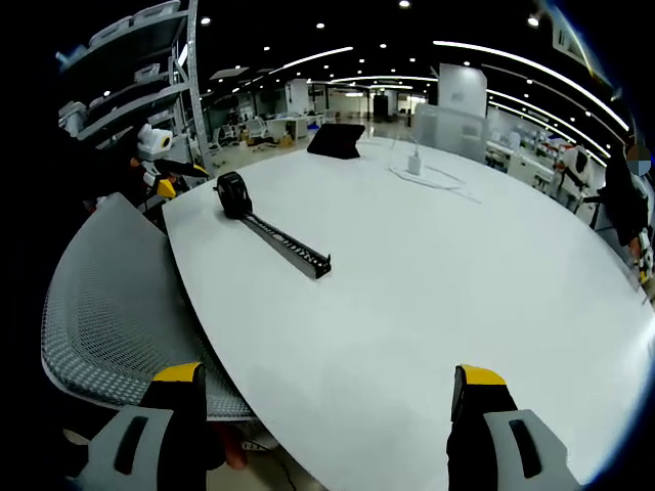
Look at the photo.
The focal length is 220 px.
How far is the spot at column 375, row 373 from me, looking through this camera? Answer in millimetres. 160
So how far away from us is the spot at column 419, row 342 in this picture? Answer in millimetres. 178
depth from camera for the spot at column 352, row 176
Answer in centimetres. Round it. 47
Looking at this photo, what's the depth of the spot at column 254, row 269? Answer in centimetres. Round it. 26
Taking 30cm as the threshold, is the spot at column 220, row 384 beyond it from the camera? nope
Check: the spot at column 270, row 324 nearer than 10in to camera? yep
